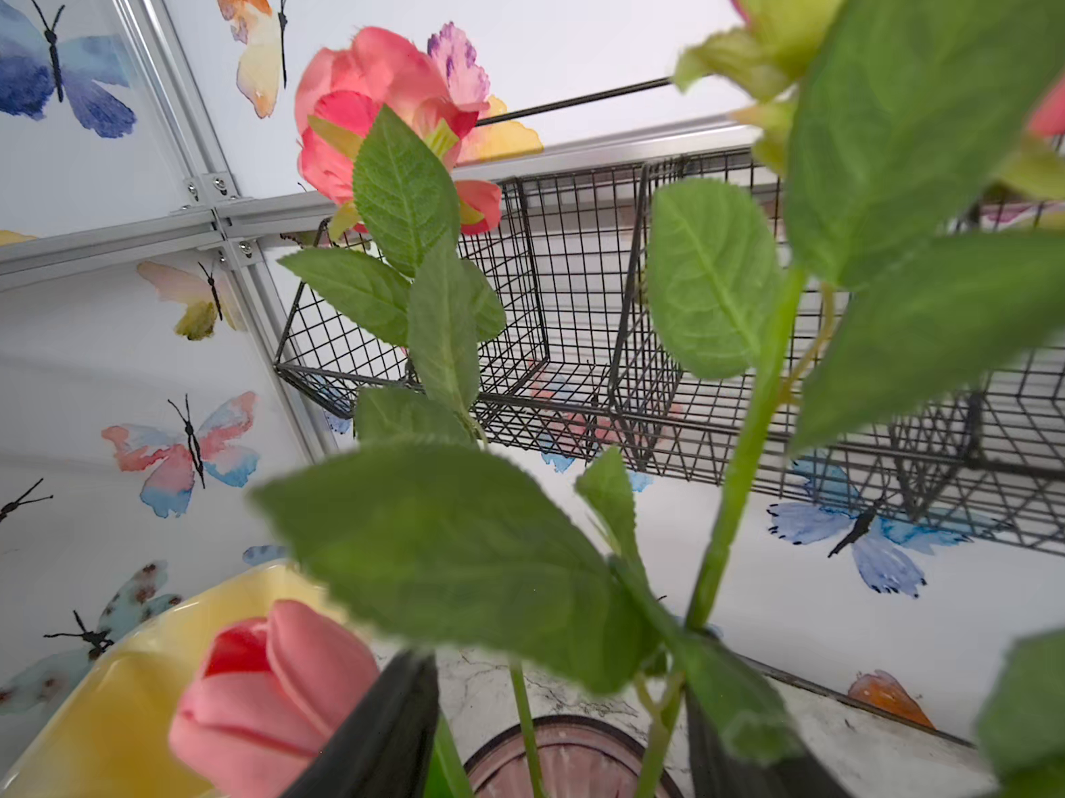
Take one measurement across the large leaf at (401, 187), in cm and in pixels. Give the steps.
True size ≈ 3.8 cm
Edge pixels: (364, 221), (436, 157)
Size in the image = √((436 - 364)² + (221 - 157)²) = 96 px
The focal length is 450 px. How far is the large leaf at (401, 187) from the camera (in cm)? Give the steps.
Distance from the camera = focal length × true size / size in the image = 450 × 3.8 / 96 = 17.8 cm
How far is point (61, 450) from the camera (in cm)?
42.2
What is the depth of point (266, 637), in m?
0.100
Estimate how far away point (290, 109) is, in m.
0.416
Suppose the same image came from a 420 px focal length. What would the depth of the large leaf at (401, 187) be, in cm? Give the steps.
Distance from the camera = focal length × true size / size in the image = 420 × 3.8 / 96 = 16.6 cm
